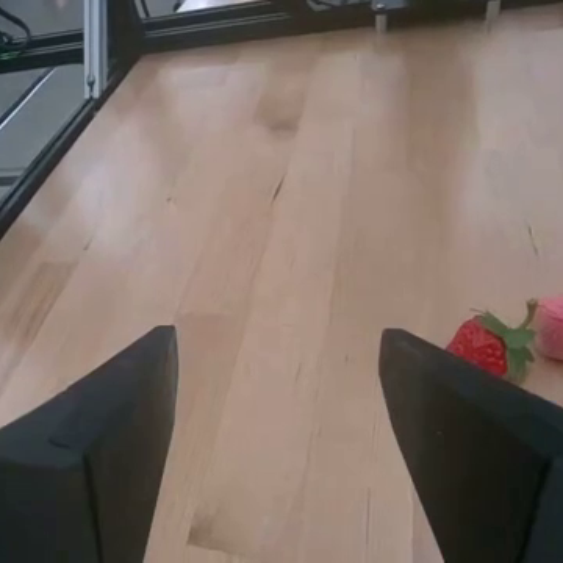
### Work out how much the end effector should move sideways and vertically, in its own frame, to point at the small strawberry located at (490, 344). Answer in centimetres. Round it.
To center the small strawberry located at (490, 344) on the tool axis, the gripper moves 11 centimetres right and 5 centimetres down.

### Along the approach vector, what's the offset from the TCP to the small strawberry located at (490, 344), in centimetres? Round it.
The fingertips would draw even with the small strawberry located at (490, 344) after a forward move of 11 centimetres.

